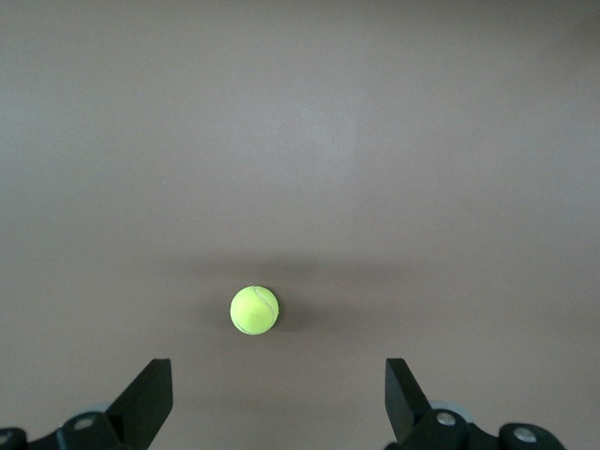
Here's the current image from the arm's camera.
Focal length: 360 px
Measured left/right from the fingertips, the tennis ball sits 6 cm left.
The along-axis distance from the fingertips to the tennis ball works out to 33 cm.
